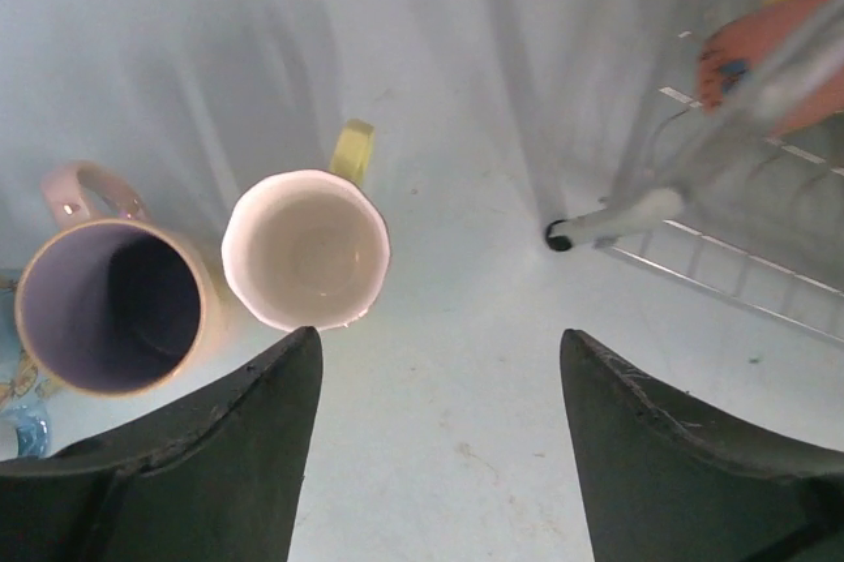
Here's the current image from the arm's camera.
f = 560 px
fingertip distance (the light blue cup located at (x=16, y=390)): 254 mm
the mug located at (x=304, y=243) ahead of fingertips along the gripper's axis: 125 mm
the mug located at (x=304, y=243) lateral side vs the fingertips: left
